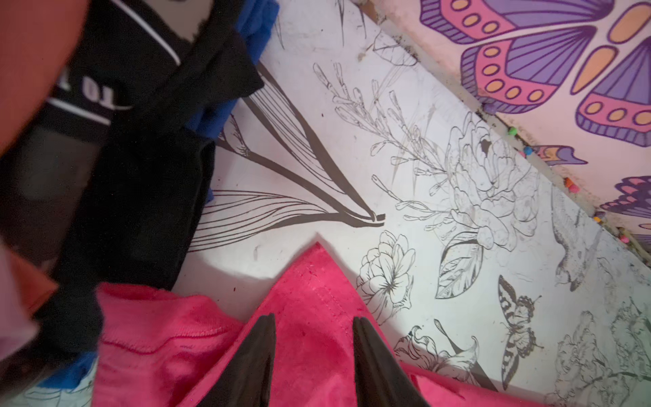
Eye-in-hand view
- What's the distance from my viewpoint to the spot at pixel (548, 288)?
a) 13.2 cm
b) 23.8 cm
- b
- the spot at pixel (191, 246) or the spot at pixel (329, 274) nearer to camera
a) the spot at pixel (191, 246)
b) the spot at pixel (329, 274)
- a
- What's nearer the camera in this picture, the spot at pixel (150, 300) or the spot at pixel (457, 56)?
a) the spot at pixel (457, 56)
b) the spot at pixel (150, 300)
- b
